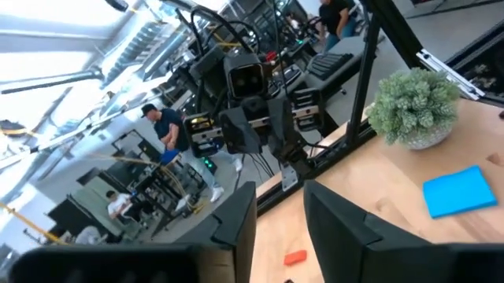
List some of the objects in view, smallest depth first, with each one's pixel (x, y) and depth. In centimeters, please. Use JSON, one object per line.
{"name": "blue sticky note pad", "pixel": [467, 189], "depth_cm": 34.6}
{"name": "green potted plant", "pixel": [416, 108], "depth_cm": 41.1}
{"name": "black keyboard", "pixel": [322, 66], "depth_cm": 122.1}

